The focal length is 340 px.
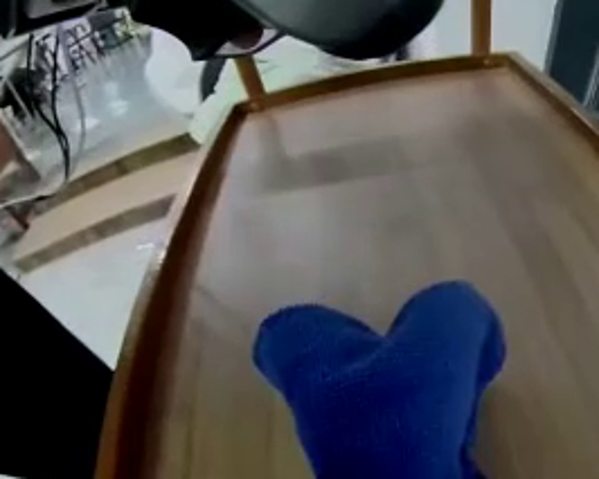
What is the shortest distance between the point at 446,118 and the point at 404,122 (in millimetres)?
34

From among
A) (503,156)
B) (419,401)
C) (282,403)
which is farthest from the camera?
(503,156)

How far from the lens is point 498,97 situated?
0.260 m

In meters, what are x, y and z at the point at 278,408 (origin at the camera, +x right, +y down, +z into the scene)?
(-0.012, 0.068, 0.132)

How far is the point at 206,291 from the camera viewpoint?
0.649ft

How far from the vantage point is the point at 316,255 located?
188 millimetres

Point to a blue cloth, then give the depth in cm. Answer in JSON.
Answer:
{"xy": [383, 414], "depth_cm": 7.4}

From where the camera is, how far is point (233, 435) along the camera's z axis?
0.130 meters

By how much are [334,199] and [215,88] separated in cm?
88.3

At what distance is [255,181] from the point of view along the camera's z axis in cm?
26.5

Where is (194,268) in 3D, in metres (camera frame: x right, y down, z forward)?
(-0.064, 0.016, 0.215)

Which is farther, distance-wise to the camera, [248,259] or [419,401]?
[248,259]

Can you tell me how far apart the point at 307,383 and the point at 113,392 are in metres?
0.111

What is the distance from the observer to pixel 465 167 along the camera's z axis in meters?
0.204

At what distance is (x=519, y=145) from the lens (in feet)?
0.674

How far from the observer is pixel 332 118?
12.07 inches

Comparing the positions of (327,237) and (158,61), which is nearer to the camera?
(327,237)

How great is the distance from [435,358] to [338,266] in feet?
0.317
